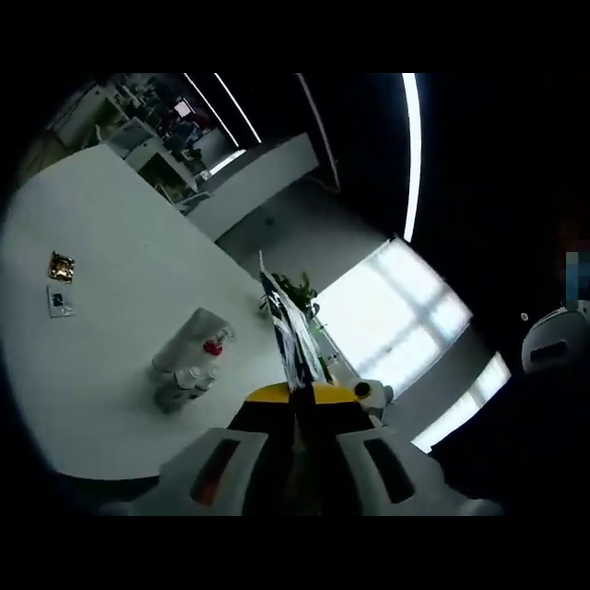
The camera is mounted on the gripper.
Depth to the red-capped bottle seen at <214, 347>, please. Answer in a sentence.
The distance between the lens and the red-capped bottle seen at <214, 347> is 29cm.

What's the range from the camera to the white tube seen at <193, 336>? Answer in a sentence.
The depth of the white tube seen at <193, 336> is 25cm.

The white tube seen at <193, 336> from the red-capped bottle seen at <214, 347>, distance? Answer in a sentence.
distance from the white tube seen at <193, 336> to the red-capped bottle seen at <214, 347> is roughly 5cm

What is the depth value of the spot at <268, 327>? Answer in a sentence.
From the lens, the spot at <268, 327> is about 112cm away.

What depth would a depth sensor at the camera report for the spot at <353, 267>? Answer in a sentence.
In camera coordinates, the spot at <353, 267> has a depth of 274cm.

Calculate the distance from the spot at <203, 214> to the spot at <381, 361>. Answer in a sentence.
From the spot at <203, 214> to the spot at <381, 361> it is 325cm.

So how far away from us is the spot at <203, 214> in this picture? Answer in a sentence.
The depth of the spot at <203, 214> is 255cm.

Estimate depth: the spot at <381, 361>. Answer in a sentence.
The spot at <381, 361> is at a depth of 218cm.

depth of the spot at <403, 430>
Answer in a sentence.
The spot at <403, 430> sits 167cm from the camera.

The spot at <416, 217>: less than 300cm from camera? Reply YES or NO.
YES.

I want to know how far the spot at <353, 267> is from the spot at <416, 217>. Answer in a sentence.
The 3D distance between the spot at <353, 267> and the spot at <416, 217> comes to 117cm.

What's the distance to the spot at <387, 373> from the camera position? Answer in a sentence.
The estimated depth of the spot at <387, 373> from the camera is 209cm.

